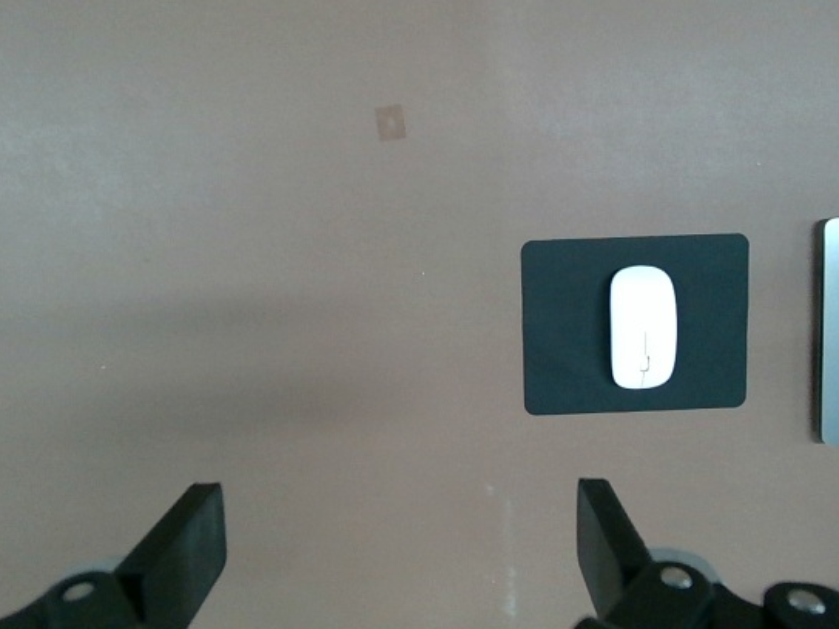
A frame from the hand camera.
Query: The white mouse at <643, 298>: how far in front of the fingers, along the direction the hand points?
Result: 367 mm
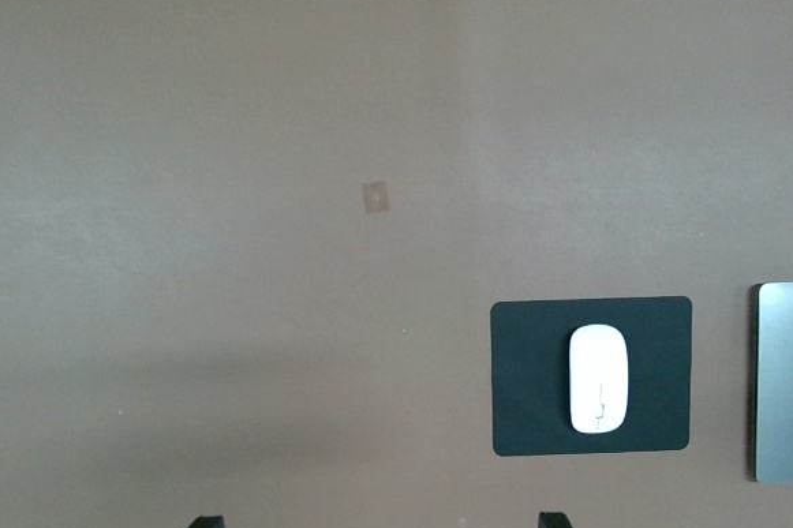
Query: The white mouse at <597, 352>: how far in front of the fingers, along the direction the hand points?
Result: 367 mm
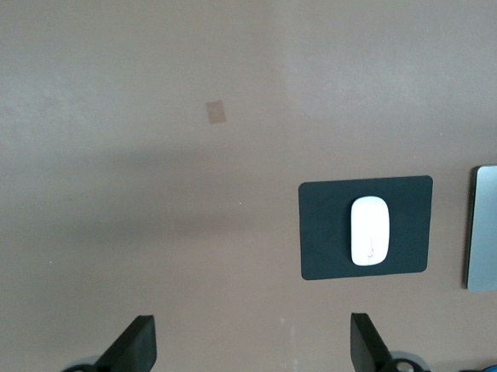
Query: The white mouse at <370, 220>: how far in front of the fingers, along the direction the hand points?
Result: 337 mm
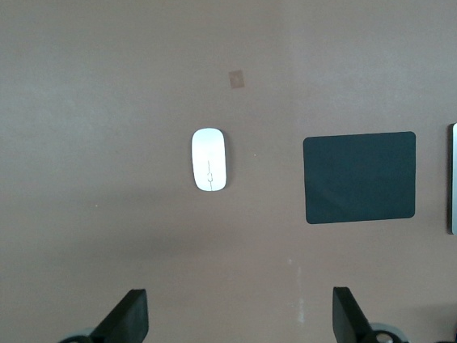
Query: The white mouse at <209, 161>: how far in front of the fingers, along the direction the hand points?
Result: 402 mm
